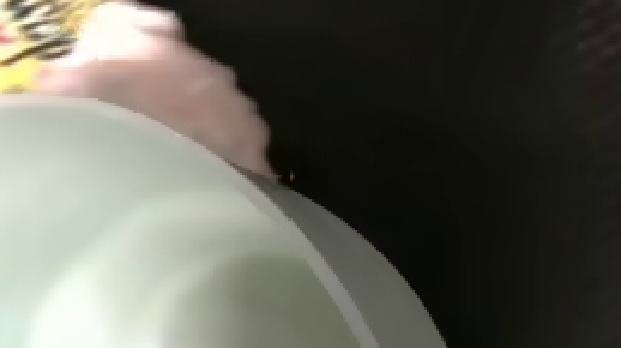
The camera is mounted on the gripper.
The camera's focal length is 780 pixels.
From where the picture was taken, the point at column 288, row 294 is about 5.7 inches away.
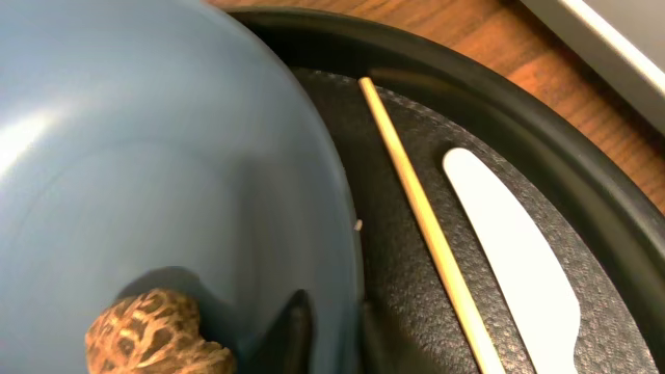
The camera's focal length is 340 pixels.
From where the picture was taken, the white spoon @ column 515, row 255 is about 4.8 inches away.
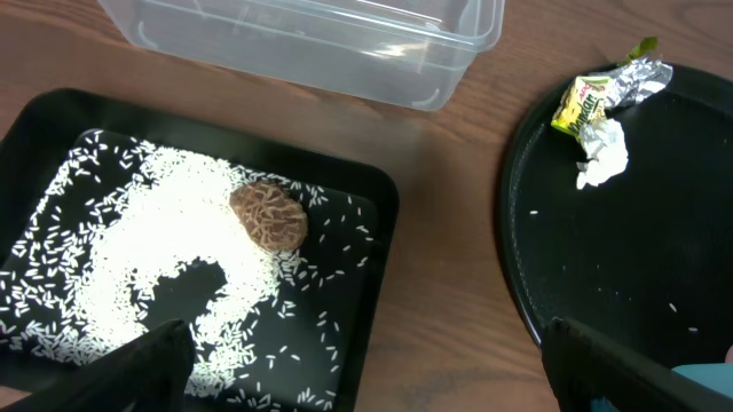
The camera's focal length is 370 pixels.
From where the picture was taken, the point at column 371, row 140 is about 12.7 inches away.
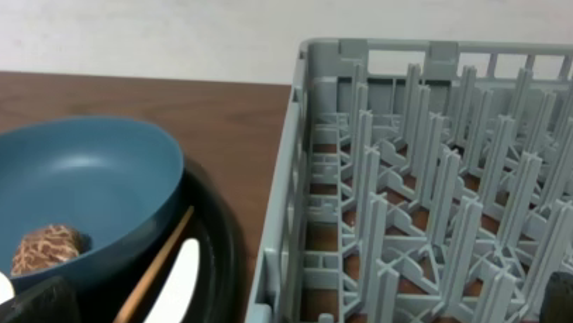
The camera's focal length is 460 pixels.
From where the picture was taken, the point at column 16, row 86 is about 24.8 inches away.
